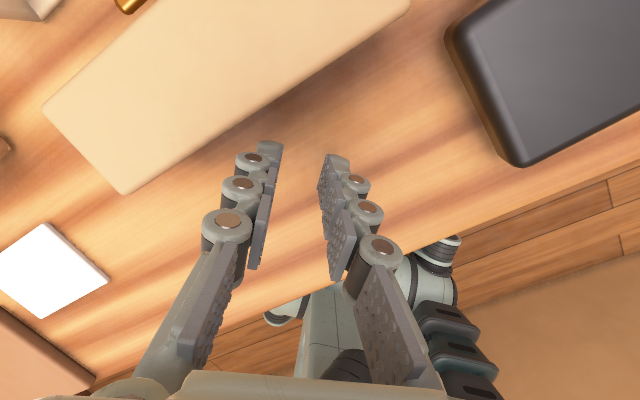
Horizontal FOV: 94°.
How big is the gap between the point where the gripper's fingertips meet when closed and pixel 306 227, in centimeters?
7.3

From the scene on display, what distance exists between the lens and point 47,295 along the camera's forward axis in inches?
10.20

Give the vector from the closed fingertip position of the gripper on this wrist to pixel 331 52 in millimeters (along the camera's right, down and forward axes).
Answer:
(14, -45, -40)

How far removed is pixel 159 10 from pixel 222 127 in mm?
44

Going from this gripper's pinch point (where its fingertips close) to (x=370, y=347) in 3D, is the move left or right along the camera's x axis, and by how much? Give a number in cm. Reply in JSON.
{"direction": "right", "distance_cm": 2.4}

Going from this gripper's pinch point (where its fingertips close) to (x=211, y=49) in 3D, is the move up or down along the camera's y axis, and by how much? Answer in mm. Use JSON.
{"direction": "up", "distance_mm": 47}

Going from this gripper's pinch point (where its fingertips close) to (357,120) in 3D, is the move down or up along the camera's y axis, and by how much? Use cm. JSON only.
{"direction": "up", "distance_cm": 3.9}

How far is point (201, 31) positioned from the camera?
10.8 centimetres

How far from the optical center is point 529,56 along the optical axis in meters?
0.134

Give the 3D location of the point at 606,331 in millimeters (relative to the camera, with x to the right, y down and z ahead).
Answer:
(962, 442, 1009)

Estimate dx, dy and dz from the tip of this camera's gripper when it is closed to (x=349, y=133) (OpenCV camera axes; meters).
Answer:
(0.027, -0.032, 0.034)

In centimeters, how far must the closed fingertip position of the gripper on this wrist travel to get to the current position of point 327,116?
5.4

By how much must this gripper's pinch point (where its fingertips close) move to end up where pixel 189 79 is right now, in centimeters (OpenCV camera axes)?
(-4.1, -3.8, -3.3)

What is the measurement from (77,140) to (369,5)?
13.2 centimetres

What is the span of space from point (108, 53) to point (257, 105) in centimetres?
5.9

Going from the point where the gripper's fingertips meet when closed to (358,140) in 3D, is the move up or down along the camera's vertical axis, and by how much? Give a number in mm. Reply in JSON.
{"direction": "up", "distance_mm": 28}

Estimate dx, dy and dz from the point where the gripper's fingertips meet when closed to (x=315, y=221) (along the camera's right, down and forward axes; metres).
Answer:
(0.006, 0.024, 0.064)

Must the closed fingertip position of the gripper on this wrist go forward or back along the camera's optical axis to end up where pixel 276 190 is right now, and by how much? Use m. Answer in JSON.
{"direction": "forward", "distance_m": 0.055}

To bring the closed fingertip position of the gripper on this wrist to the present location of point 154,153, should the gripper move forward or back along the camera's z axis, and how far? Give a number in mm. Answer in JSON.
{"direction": "back", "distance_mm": 18}

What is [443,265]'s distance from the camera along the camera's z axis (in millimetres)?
787
